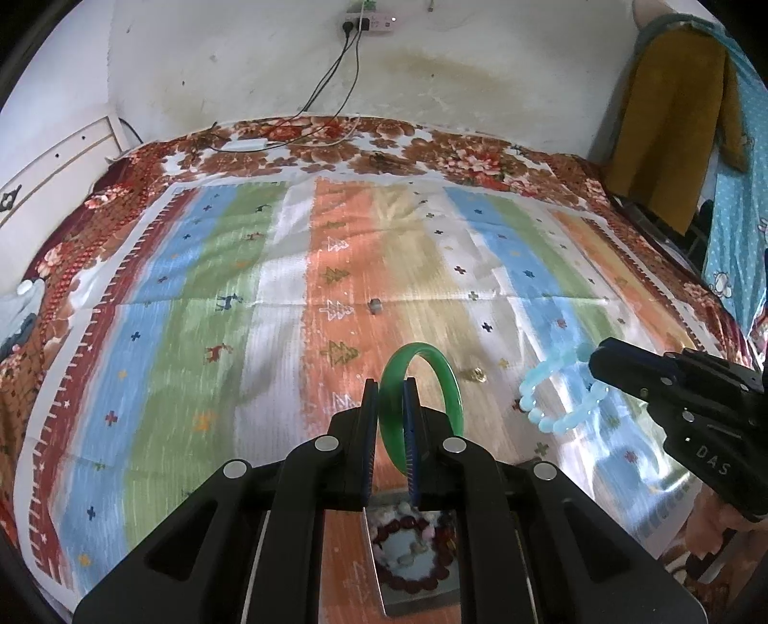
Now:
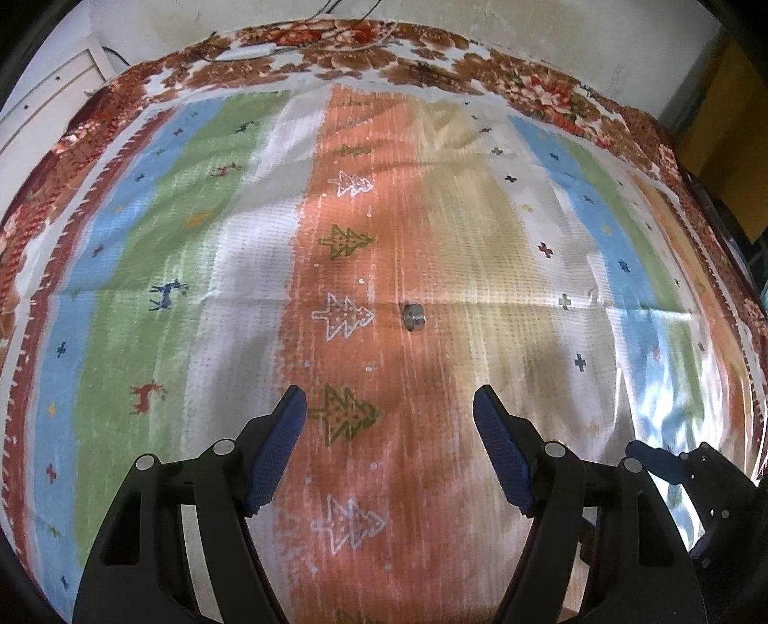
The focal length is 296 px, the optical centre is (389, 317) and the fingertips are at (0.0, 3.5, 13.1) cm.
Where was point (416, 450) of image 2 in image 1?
[382, 369]
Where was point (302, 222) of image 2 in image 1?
[309, 265]
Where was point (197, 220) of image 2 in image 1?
[240, 264]
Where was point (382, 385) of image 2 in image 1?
[360, 340]
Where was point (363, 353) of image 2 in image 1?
[349, 326]
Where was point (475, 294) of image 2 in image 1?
[412, 295]
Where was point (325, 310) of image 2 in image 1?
[326, 307]
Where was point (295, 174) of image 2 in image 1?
[300, 239]
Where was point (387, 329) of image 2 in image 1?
[362, 315]
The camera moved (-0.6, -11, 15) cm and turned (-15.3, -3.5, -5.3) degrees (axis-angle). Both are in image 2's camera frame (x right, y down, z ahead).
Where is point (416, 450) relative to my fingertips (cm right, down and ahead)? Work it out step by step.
Match in image 1: (382, 369)
Lens distortion: small
Corrected for the turn = (382, 369) rotated by (15.3, 3.5, 5.3) degrees = (399, 289)
Shift in y = 289 - 450 = -161 px
Pixels from centre = 289 - 317 = -28 px
Depth = (focal length * move down - pixels from centre * move ahead) / shift = (296 * (-11) - (-28) * 15) / (-161) = (-3256 - (-420)) / (-161) = -2836 / (-161) = 17.6 cm
Right of the camera ~ 1.8 cm
Down from the camera ~ 8.6 cm
Offset = (right, down, depth) - fingertips = (1.8, 8.6, 17.6) - (0.0, 3.5, 13.1) = (1.8, 5.1, 4.5) cm
Between the fingers? no
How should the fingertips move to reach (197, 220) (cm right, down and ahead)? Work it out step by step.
Match in image 1: (240, 264)
Lens distortion: too large to triangulate
Estimated depth ~ 21.8 cm
Right of the camera ~ -17.6 cm
Down from the camera ~ -8.9 cm
Offset = (right, down, depth) - fingertips = (-17.6, -8.9, 21.8) - (0.0, 3.5, 13.1) = (-17.6, -12.4, 8.7) cm
Between the fingers? no
